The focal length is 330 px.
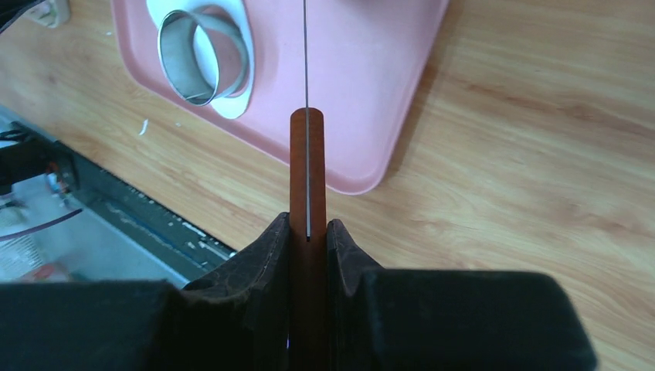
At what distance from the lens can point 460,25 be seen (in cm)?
18.6

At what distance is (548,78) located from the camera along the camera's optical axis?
0.17m

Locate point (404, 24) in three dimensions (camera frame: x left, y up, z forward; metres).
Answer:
(-0.048, 0.096, 0.199)

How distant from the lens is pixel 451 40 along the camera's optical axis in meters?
0.19

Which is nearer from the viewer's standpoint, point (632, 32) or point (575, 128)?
point (632, 32)

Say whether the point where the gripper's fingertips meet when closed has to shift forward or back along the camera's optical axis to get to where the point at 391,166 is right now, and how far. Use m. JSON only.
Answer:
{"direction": "forward", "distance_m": 0.098}

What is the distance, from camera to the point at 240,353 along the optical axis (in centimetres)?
6.2

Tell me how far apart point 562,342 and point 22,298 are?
5.3 centimetres

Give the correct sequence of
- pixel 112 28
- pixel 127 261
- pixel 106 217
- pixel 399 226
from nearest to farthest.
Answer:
pixel 399 226
pixel 112 28
pixel 106 217
pixel 127 261

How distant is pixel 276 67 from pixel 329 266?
0.657 ft

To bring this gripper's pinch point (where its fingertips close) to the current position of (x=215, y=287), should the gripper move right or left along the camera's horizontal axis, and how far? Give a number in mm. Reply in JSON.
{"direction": "left", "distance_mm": 18}

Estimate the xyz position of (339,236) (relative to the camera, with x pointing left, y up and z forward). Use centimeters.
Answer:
(-0.5, -1.9, 11.6)

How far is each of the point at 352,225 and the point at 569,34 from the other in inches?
7.67

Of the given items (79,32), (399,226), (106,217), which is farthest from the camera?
(106,217)

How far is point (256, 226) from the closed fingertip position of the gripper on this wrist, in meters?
0.23

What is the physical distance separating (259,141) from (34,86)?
473mm

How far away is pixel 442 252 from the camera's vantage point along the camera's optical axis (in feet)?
0.83

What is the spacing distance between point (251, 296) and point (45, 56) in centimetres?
58.0

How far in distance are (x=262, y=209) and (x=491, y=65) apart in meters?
0.24

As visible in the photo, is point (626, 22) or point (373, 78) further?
point (373, 78)

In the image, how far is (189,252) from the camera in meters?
0.47

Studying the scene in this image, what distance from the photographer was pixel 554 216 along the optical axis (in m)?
0.20

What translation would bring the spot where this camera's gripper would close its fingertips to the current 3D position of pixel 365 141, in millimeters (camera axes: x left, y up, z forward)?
(-37, 50, 98)

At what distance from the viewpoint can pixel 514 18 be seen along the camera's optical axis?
173mm

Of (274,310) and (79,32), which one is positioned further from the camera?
(79,32)

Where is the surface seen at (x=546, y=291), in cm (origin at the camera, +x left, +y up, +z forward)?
(-2.3, -1.1, 3.3)

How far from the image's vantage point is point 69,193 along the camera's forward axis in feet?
2.05
